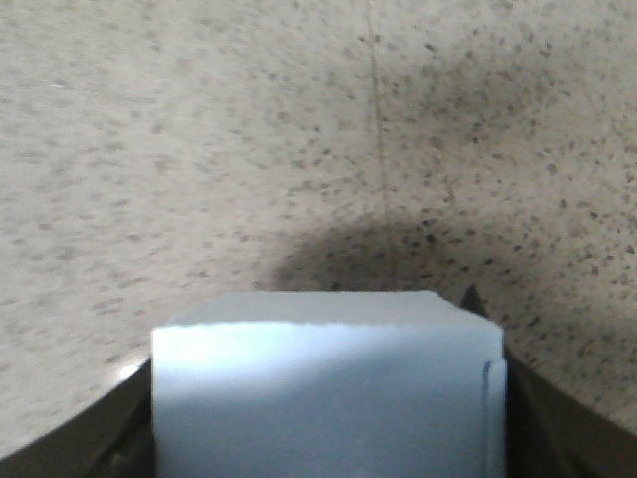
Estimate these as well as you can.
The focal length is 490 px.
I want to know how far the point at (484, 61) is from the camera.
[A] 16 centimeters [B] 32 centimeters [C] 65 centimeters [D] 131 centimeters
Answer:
[A]
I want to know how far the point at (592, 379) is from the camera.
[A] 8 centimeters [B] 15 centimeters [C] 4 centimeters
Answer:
[B]
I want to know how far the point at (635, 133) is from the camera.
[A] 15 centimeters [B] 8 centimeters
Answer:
[A]
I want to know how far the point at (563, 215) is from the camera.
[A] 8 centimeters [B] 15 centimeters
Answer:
[B]
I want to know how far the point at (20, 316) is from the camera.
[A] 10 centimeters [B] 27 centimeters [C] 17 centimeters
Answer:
[C]
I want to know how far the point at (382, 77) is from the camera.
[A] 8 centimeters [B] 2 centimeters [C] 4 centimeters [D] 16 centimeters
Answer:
[D]
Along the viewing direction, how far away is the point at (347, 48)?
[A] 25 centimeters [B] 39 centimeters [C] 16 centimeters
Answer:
[C]
